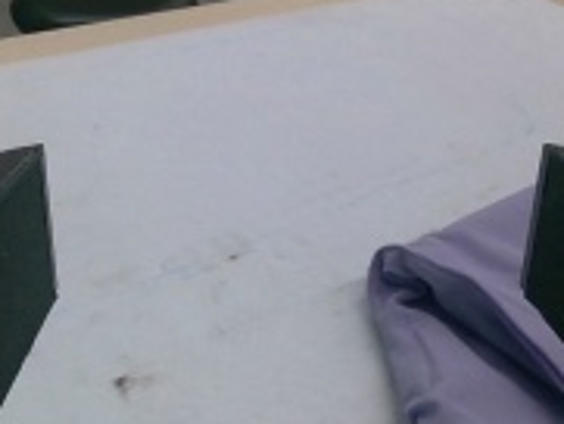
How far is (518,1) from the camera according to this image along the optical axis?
58.0 cm

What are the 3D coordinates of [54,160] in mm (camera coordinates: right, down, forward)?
(-111, -25, 321)

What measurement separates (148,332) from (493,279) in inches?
5.32

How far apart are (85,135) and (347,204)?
0.452ft

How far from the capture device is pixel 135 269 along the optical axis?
0.882ft

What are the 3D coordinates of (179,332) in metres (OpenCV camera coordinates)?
(-0.038, 0.044, 0.247)

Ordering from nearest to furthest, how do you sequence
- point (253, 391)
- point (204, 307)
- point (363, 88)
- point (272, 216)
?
point (253, 391) → point (204, 307) → point (272, 216) → point (363, 88)

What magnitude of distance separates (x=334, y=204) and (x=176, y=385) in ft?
0.415

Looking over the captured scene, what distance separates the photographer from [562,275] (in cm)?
10.2

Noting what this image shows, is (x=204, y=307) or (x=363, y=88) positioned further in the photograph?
(x=363, y=88)

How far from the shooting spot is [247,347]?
24.5 centimetres

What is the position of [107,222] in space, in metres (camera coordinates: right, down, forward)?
(-0.076, 0.005, 0.289)

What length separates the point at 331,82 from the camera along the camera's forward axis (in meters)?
0.420

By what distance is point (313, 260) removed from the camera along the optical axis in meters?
0.287

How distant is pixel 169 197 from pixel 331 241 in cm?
7.6

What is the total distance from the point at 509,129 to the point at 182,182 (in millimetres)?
197

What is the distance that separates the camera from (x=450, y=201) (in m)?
0.334

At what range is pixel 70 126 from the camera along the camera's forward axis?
0.347m

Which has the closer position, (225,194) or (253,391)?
(253,391)

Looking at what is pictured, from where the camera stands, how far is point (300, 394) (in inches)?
9.14

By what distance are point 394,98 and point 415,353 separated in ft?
0.684

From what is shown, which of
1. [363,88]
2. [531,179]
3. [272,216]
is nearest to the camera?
[272,216]

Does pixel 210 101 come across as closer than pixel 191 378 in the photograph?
No
